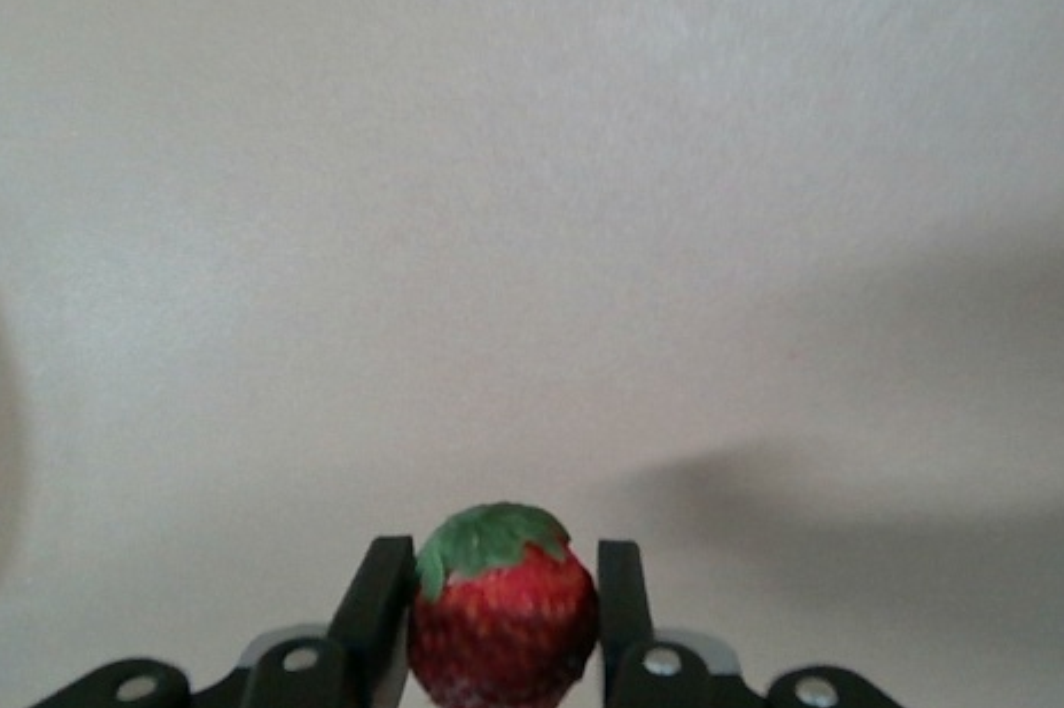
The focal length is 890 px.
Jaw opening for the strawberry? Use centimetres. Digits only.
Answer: 3.0
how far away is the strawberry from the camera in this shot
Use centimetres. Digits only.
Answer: 13.2
